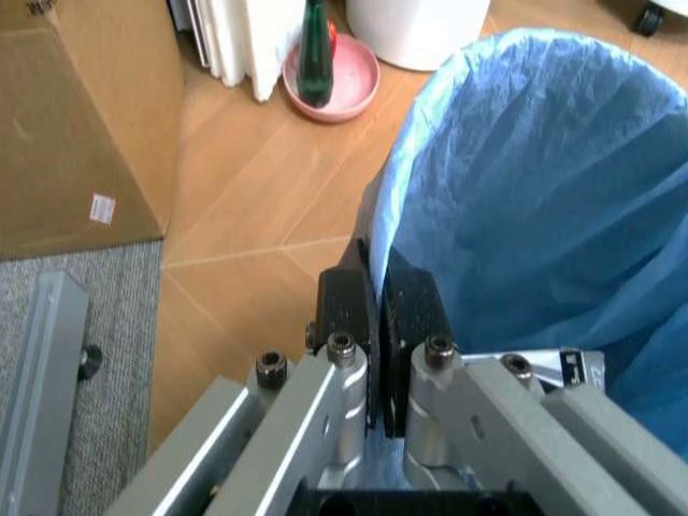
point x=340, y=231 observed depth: 61.5 cm.
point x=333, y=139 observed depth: 70.3 cm.
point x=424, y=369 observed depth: 8.5 cm.
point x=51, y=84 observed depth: 38.0 cm.
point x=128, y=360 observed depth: 50.5 cm.
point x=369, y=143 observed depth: 70.6 cm.
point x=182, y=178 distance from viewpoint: 63.9 cm.
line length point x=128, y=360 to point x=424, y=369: 54.2 cm.
